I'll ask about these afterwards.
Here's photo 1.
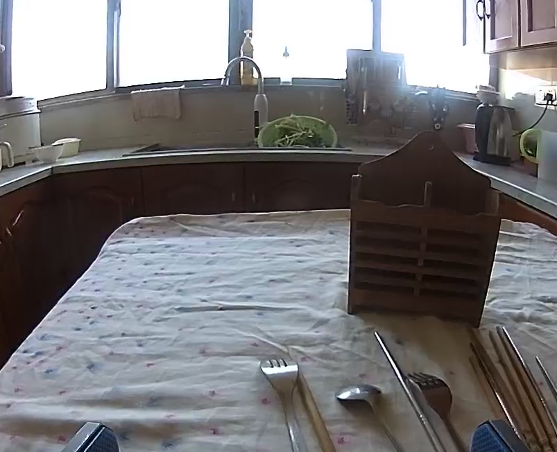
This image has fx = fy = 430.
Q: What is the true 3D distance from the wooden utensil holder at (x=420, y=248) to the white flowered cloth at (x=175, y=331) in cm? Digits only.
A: 24.5
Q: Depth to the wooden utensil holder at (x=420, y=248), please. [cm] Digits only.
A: 39.4
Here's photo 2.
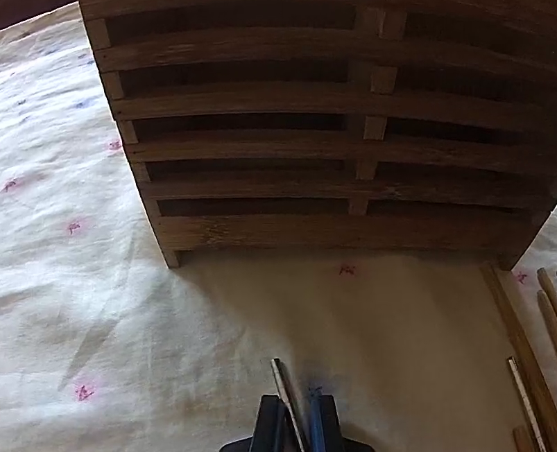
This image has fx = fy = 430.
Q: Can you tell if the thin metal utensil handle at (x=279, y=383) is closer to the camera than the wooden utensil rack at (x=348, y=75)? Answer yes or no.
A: no
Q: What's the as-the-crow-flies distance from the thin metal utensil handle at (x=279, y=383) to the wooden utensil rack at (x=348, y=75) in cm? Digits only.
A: 9.1
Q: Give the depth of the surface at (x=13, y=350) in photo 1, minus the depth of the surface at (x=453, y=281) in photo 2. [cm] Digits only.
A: 96.3
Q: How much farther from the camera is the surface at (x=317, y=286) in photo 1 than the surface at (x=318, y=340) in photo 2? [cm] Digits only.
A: 34.8
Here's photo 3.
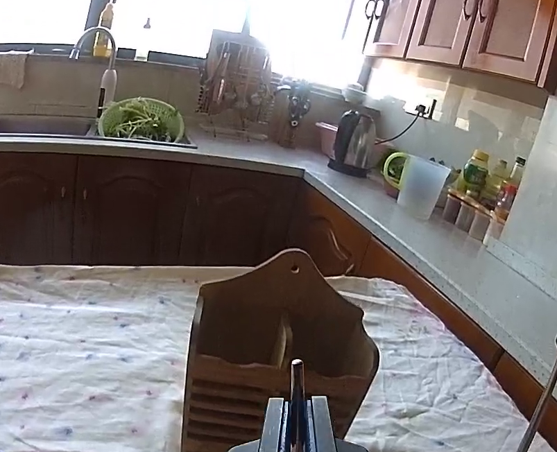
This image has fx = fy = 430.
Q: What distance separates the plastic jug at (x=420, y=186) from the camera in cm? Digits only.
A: 115.1
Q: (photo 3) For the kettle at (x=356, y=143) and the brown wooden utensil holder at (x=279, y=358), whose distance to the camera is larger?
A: kettle
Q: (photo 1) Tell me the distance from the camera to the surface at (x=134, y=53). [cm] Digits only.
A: 201.5
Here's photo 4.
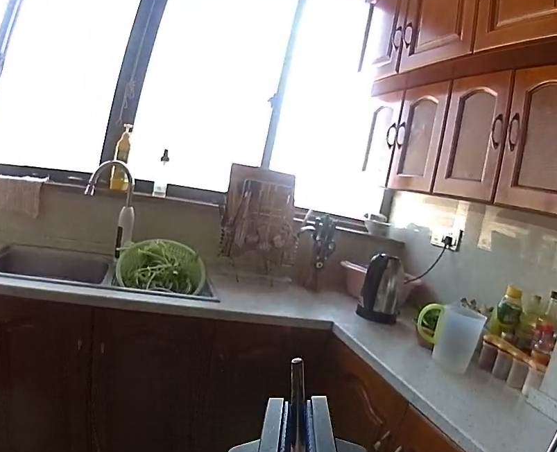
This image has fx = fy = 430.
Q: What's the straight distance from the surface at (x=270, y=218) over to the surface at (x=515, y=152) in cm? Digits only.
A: 89.7
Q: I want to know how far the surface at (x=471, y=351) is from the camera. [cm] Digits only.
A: 101.6
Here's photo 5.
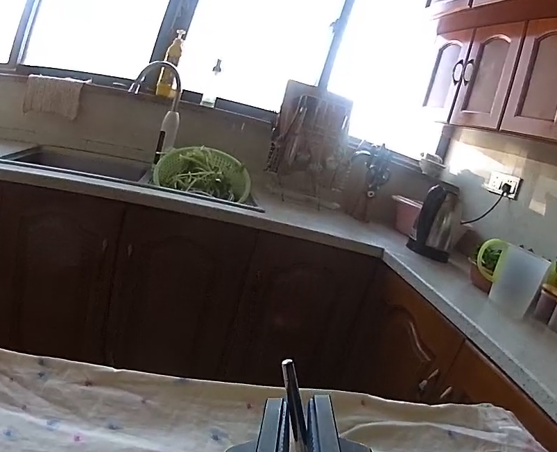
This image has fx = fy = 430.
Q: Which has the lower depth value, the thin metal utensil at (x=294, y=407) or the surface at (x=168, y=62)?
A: thin metal utensil at (x=294, y=407)
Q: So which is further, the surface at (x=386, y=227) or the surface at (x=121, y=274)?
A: surface at (x=386, y=227)
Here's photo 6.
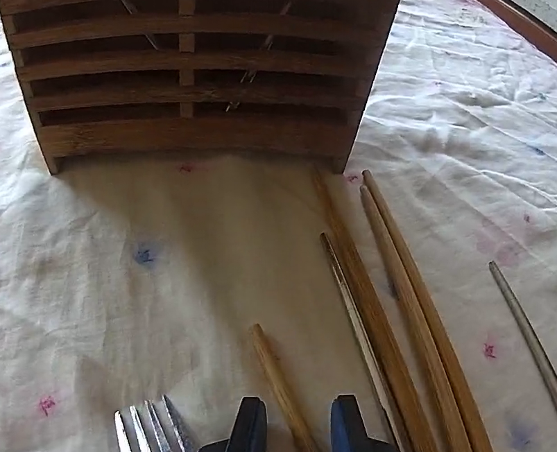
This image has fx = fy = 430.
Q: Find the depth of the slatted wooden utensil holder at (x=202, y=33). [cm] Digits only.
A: 14.4
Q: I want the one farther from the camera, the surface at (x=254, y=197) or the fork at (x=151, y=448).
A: surface at (x=254, y=197)
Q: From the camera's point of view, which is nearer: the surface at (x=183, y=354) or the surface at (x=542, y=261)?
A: surface at (x=183, y=354)
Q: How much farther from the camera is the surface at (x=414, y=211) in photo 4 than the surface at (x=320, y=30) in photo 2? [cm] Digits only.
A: 185.2
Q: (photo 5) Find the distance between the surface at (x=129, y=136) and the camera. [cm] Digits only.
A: 149.5
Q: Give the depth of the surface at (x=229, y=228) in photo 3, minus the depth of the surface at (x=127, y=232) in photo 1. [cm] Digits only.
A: 71.5
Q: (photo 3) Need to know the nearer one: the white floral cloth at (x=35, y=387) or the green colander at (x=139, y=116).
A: white floral cloth
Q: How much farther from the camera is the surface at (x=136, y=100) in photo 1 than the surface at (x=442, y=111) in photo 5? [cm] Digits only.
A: 33.2
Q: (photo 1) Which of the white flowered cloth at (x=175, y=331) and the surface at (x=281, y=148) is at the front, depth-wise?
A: white flowered cloth at (x=175, y=331)
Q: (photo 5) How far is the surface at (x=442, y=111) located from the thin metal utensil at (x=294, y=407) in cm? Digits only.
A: 163.0
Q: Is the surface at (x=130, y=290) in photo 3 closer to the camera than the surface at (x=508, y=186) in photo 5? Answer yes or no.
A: yes
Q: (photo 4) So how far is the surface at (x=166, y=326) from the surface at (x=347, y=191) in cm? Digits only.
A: 119.7
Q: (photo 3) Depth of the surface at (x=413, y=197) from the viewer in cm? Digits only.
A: 116.4
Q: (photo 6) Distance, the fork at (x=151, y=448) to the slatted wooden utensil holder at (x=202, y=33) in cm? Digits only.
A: 13.9
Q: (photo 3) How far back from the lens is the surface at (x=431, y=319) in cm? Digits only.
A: 68.3
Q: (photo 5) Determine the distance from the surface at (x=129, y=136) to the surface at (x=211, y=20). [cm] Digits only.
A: 60.6
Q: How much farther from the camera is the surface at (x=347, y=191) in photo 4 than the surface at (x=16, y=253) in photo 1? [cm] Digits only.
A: 87.9
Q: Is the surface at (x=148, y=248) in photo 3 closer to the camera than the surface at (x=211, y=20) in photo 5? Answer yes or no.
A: yes
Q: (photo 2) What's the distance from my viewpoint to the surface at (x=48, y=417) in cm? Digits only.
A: 11.5
